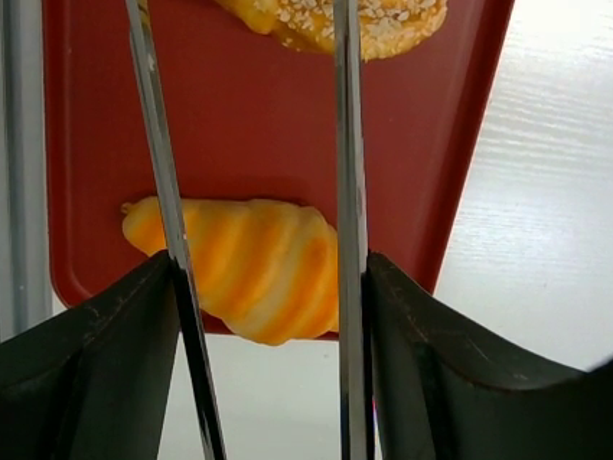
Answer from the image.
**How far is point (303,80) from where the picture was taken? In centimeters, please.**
Roughly 28.8 cm.

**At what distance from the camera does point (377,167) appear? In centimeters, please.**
Around 31.3 cm.

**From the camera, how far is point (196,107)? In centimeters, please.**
I'd say 28.9 cm.

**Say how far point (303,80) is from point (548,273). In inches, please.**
It's about 8.0 in.

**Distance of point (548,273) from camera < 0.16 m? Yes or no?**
No.

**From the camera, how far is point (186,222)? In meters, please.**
0.292 m or so.

